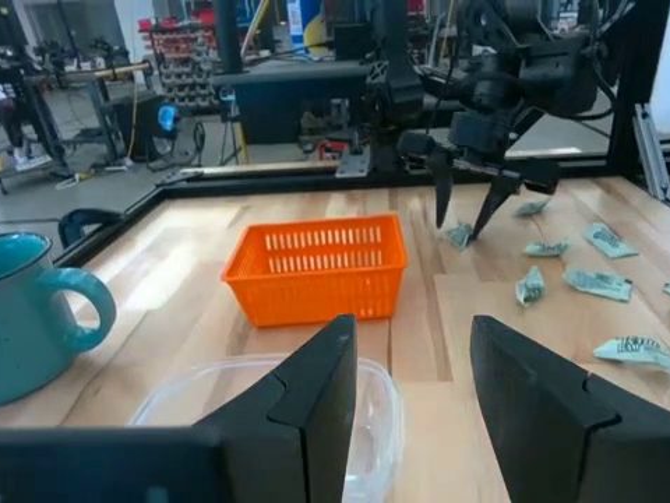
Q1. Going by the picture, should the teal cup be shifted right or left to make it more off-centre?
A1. left

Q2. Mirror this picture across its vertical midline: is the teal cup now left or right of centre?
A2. right

